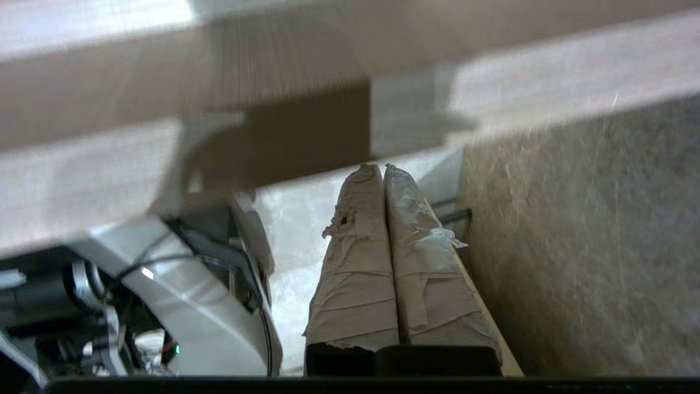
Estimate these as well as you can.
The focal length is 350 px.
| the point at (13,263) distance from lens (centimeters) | 36.5 |
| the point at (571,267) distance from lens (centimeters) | 48.9 |
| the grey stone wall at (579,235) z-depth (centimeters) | 46.1 |
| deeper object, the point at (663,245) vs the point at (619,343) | point at (619,343) |
